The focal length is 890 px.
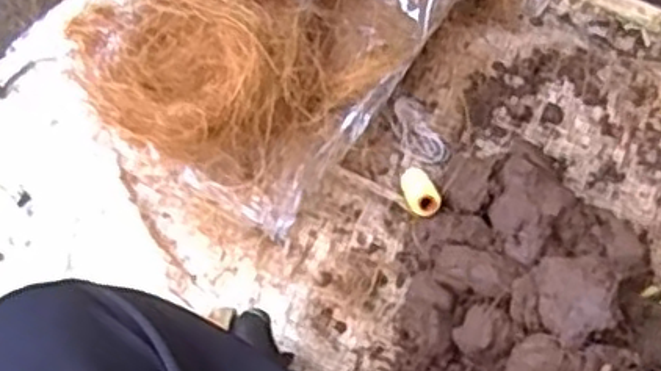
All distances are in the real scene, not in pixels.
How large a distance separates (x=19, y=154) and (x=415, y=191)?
0.34 metres

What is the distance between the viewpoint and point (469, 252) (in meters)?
0.69

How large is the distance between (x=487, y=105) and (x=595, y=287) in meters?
0.21

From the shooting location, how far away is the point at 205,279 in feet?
2.37

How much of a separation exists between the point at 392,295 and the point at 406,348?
44 mm

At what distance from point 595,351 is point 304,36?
32.9 centimetres

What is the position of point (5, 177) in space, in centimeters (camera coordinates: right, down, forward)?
(-26.9, -0.7, 74.5)

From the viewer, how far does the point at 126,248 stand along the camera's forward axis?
727mm

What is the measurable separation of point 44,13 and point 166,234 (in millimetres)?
248

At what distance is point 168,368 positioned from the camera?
0.47 m

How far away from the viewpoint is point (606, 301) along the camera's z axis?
64.8 cm

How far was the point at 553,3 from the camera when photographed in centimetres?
83.3

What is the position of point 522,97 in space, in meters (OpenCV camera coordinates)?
(0.173, -0.080, 0.798)

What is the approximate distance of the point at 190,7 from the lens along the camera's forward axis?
0.69 metres

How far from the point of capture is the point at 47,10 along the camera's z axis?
0.81 meters

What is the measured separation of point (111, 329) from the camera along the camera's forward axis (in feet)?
1.54

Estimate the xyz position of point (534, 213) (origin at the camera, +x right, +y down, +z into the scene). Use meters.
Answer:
(0.162, 0.022, 0.704)
